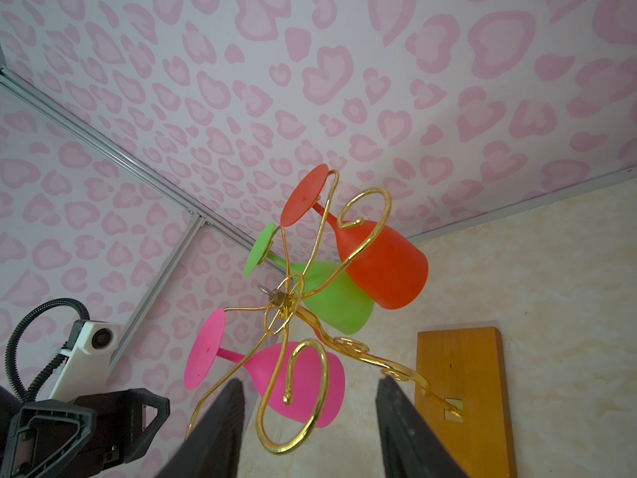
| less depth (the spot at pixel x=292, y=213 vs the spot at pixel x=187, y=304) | The spot at pixel x=292, y=213 |
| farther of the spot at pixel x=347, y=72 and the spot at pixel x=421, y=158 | The spot at pixel x=421, y=158 |
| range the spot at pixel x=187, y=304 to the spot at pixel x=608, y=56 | 0.946 meters |
